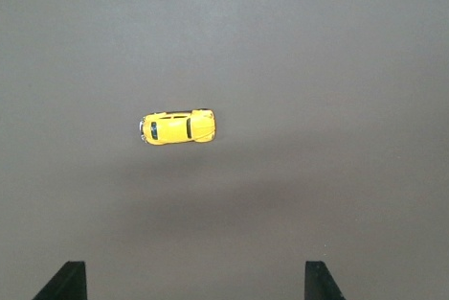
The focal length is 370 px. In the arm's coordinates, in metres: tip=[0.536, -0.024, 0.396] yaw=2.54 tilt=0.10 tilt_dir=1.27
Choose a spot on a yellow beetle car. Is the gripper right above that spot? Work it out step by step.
Yellow beetle car: pixel (165, 127)
Going straight down, the gripper lands at: (205, 122)
Error right in the picture ≈ -0.058 m
Error up in the picture ≈ -0.004 m
Picture right, in the arm's axes = (cos(yaw), sin(yaw)) = (cos(2.54), sin(2.54)) = (-0.824, 0.566)
Picture up, in the arm's axes = (-sin(yaw), cos(yaw)) = (-0.566, -0.824)
Move = error right · picture right + error up · picture up = -0.058 · (-0.824, 0.566) + (-0.004) · (-0.566, -0.824) = (0.050, -0.030) m
Goal = tip + move = (0.536, -0.024) + (0.050, -0.030) = (0.586, -0.054) m
Length of the move = √(0.050² + (-0.030)²) = 0.058 m
Lined up (within 0.02 m)? 0.058 ≥ 0.02, so no
